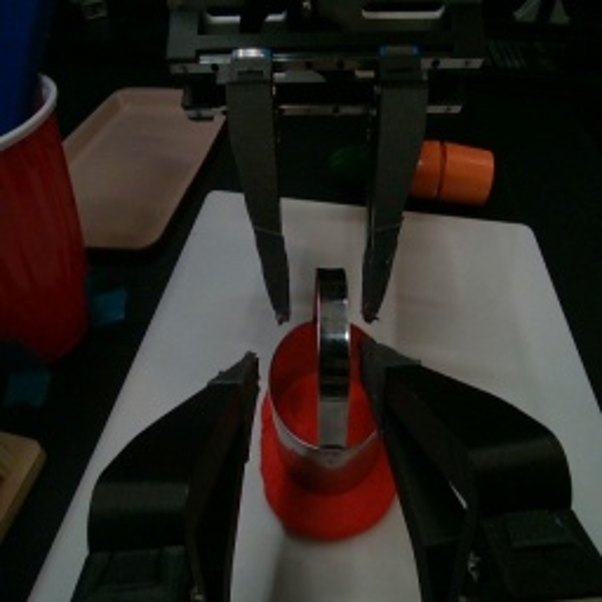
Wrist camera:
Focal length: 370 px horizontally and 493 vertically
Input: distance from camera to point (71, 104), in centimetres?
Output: 40.2cm.
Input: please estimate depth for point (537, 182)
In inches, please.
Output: 12.2in.
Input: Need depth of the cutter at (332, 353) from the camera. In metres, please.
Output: 0.122m.
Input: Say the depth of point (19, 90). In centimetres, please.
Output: 17.7cm.
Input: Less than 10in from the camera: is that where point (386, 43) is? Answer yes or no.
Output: Yes.
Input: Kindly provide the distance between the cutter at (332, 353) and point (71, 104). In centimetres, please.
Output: 42.6cm.
